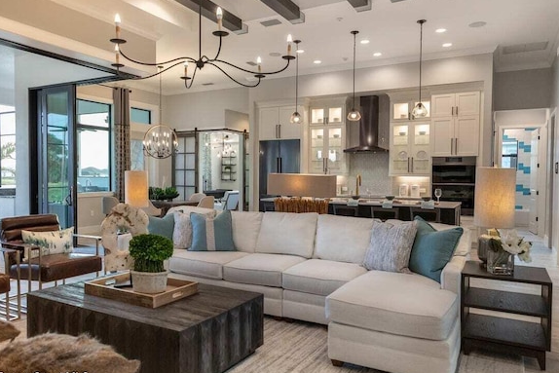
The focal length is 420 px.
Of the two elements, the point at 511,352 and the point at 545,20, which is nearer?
the point at 511,352

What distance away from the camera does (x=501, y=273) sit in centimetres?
301

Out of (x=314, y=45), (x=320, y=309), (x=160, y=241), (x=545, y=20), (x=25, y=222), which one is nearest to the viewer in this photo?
(x=160, y=241)

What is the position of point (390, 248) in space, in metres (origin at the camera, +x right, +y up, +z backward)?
(0.90, -0.51, -3.46)

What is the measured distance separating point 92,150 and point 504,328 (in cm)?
809

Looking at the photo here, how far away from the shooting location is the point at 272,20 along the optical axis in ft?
18.4

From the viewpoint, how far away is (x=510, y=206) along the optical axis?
3.00 meters

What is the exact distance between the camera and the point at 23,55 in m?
6.80

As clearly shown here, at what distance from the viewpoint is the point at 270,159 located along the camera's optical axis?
8913 millimetres

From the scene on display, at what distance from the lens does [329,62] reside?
25.9ft

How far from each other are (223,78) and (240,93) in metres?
0.55

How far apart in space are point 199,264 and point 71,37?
3.04 meters

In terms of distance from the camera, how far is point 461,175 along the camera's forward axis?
24.2 feet

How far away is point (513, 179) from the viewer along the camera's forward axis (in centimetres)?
303

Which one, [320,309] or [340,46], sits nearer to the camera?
[320,309]

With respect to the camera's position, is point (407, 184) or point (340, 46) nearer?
point (340, 46)

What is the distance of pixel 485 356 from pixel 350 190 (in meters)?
5.86

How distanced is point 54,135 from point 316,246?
5002 millimetres

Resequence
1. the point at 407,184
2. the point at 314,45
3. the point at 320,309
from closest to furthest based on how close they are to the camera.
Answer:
the point at 320,309
the point at 314,45
the point at 407,184

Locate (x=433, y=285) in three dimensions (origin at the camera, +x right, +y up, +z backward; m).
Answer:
(1.10, -0.71, -3.05)

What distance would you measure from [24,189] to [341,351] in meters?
6.35

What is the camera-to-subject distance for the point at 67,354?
6.11 ft

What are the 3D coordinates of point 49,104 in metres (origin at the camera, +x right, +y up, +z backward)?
(-3.74, 1.33, -6.75)
